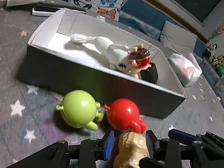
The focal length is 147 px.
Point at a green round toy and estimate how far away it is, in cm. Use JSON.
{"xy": [78, 109], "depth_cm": 16.6}
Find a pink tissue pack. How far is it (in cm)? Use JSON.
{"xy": [185, 68], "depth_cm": 47.7}
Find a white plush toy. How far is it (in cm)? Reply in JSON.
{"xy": [107, 47], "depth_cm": 29.5}
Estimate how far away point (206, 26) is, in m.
2.557
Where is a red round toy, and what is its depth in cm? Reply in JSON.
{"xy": [124, 114], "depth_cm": 20.1}
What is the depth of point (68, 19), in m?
0.287
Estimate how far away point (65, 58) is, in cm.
16.6
